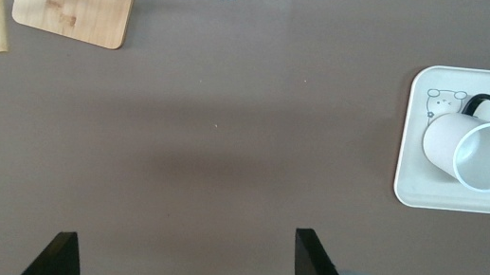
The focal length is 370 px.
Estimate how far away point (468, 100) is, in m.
0.542
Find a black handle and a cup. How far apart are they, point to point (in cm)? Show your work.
Black handle: pixel (471, 102), depth ~ 52.8 cm
Cup: pixel (473, 161), depth ~ 55.6 cm
Offset in the image plane ~ 9.3 cm
Depth offset = 55.6 - 52.8 = 2.8 cm
Straight-line distance = sqrt(offset in the image plane**2 + depth offset**2) = sqrt(9.3**2 + 2.8**2) = 9.7 cm
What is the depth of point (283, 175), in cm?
56.6
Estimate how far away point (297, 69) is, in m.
0.538
